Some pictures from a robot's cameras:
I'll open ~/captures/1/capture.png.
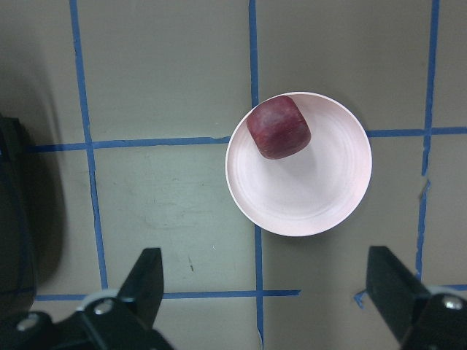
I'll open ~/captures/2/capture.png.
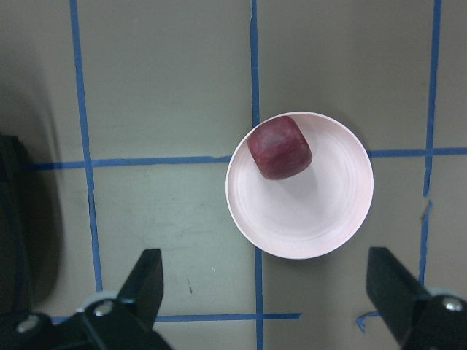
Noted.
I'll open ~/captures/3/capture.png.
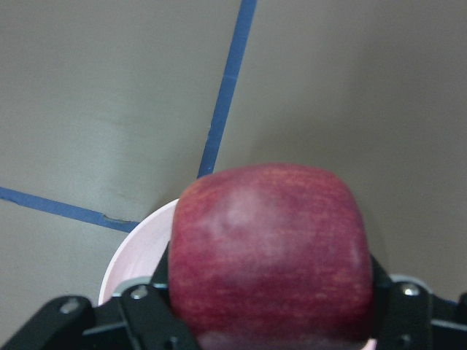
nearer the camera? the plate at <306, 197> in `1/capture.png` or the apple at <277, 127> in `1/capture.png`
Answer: the apple
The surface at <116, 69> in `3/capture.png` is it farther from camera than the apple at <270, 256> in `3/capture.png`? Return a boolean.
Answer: true
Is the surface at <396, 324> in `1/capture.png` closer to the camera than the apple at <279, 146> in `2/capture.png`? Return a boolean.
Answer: true
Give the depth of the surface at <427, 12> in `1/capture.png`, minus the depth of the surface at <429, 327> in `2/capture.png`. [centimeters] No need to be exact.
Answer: 35cm
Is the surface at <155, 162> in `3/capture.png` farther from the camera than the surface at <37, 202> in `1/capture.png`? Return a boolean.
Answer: false
